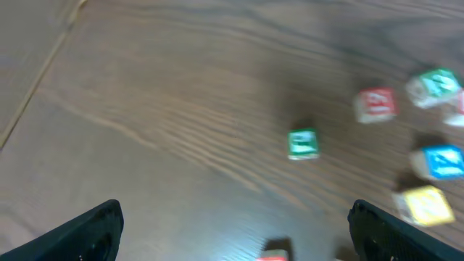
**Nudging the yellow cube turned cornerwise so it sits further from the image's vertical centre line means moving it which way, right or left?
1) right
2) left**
1

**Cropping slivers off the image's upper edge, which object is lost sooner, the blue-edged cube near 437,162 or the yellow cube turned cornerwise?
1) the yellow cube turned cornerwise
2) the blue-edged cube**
2

